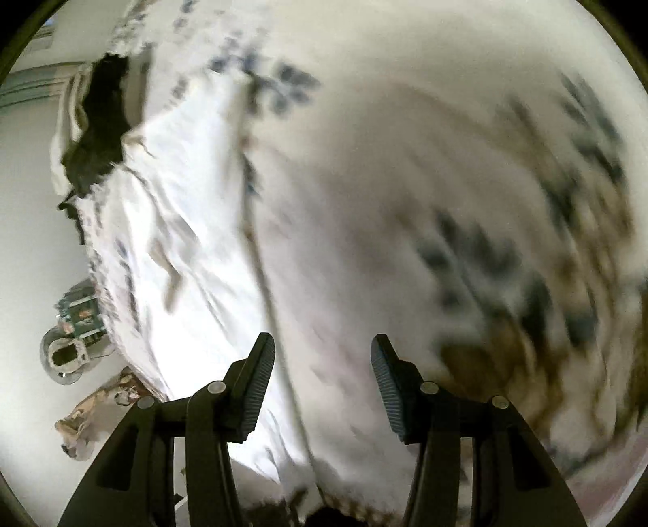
how far away is the spot at (244,385) from the camera in this shot
Give it in centimetres. Digits only. 7.6
Find the depth of the spot at (210,455). Give it in centimetres. Digits only. 4.4
Give the 3D distance separating the spot at (244,385) and the spot at (156,431). Give it in centimetres. Digits only. 3.6
From this vantage point, how far off is the spot at (443,412), in centimetres? Digits only. 5.5
What depth would a depth sensor at the camera report for the spot at (156,431), in centimetres? Digits only. 5.0
